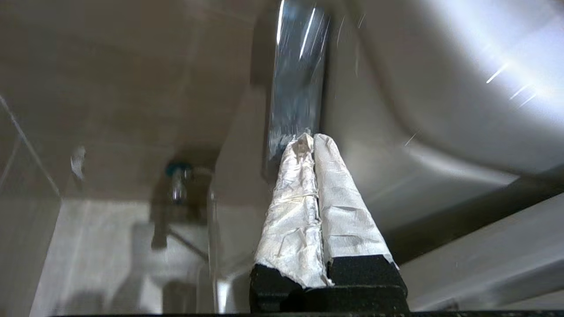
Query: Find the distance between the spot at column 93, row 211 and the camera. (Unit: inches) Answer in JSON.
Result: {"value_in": 26.9}
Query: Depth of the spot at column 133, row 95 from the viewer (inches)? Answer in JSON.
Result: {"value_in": 15.6}
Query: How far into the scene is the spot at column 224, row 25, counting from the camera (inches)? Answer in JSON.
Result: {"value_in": 12.6}
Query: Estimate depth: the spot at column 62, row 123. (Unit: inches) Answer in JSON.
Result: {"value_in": 17.0}
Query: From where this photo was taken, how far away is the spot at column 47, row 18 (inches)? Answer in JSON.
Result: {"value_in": 11.5}
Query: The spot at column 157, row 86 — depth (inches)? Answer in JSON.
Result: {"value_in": 15.3}
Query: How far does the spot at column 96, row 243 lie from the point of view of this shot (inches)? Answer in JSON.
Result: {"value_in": 25.6}
